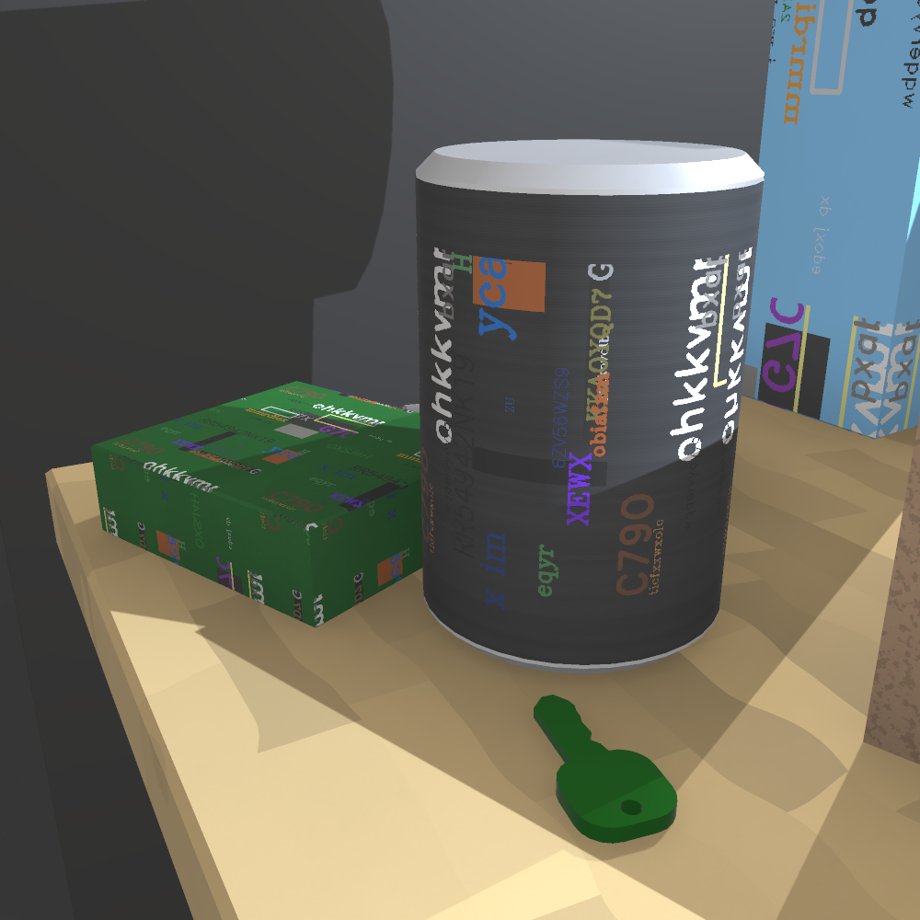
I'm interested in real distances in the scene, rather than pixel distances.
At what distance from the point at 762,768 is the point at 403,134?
53.0 centimetres

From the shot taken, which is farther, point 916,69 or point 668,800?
point 916,69

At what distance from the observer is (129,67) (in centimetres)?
55.6

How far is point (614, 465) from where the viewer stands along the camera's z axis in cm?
20.4

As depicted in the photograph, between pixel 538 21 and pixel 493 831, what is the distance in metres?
0.600

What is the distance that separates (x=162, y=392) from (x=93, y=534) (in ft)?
1.129

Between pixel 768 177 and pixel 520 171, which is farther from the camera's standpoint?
pixel 768 177

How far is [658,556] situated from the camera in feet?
0.703

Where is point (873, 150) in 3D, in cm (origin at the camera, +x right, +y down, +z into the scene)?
(14.0, -10.5, 34.2)

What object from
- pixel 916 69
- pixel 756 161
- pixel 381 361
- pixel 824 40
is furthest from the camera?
pixel 756 161

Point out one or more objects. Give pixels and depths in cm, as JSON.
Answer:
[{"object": "can", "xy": [580, 392], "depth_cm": 19.8}]

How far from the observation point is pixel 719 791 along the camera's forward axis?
19.0 cm

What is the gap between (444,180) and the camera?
0.652 ft

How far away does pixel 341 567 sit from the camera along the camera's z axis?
0.246 meters

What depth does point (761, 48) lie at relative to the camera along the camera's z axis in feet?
2.471

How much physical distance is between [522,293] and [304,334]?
0.478 m

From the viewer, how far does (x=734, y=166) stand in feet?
0.644

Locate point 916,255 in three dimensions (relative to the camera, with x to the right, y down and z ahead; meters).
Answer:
(0.156, -0.070, 0.345)
